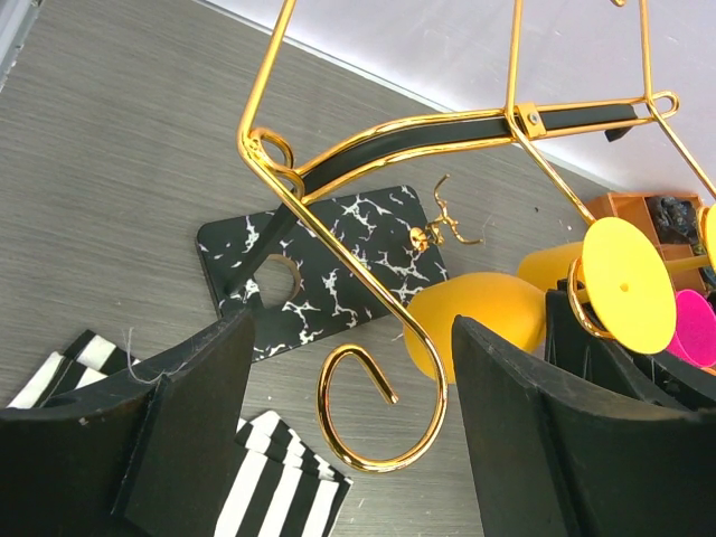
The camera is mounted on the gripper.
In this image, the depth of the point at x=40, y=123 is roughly 39.1 cm.
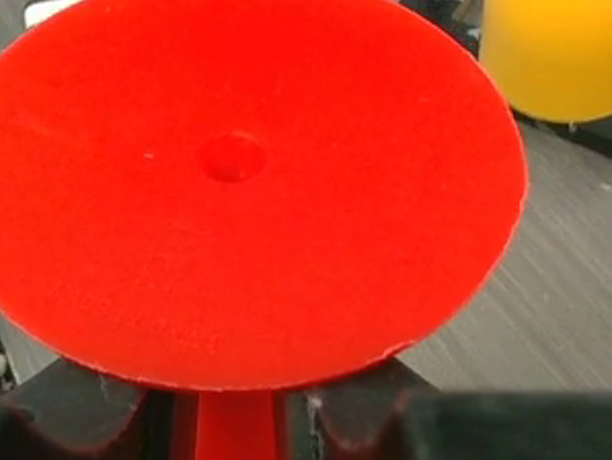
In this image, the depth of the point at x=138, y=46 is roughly 11.5 cm.
